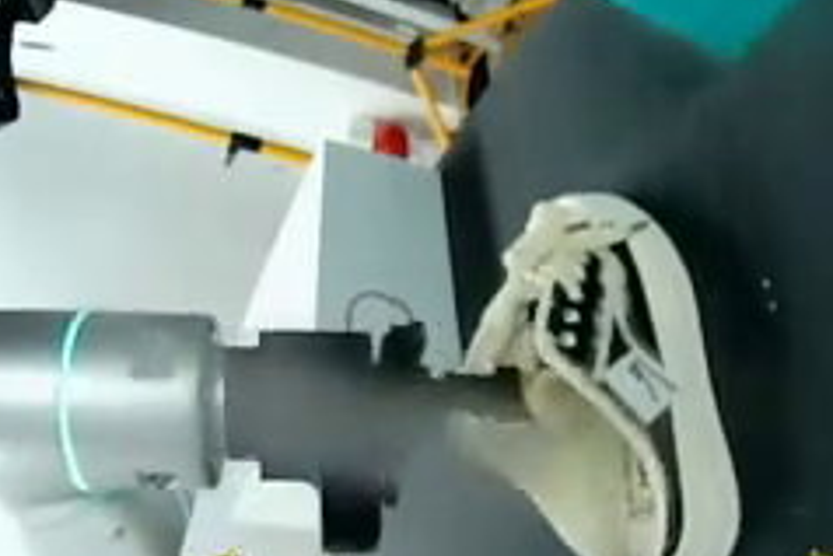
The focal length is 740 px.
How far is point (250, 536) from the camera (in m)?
1.658
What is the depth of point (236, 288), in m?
2.054
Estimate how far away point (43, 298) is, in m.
1.696
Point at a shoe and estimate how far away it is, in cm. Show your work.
Location: (561, 340)
Opposite edges: (463, 429), (709, 374)
Apparent span = √((709 - 463)² + (429 - 374)²) = 252 px
Actual span ≈ 13.9 cm
Depth = focal length · actual span / apparent span = 740 · 13.9 / 252 = 40.8 cm
